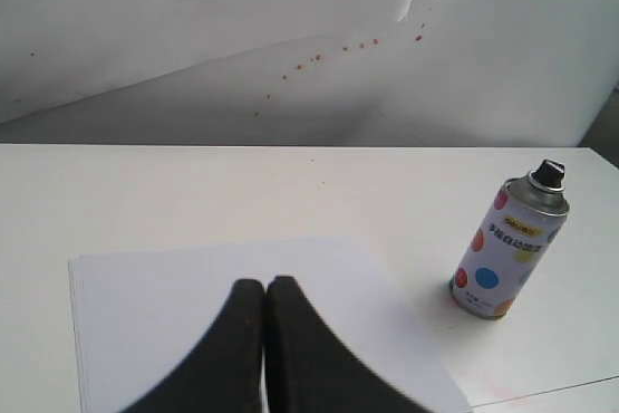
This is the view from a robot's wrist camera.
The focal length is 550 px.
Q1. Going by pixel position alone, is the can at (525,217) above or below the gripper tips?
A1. above

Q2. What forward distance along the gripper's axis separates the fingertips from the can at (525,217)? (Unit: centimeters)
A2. 34.3 centimeters

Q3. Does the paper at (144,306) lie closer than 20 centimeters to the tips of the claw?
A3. no

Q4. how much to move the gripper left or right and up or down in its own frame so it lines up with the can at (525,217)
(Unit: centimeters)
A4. right 22.9 centimeters and down 11.6 centimeters

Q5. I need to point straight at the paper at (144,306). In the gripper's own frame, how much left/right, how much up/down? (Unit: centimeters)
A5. left 10.2 centimeters and down 18.4 centimeters

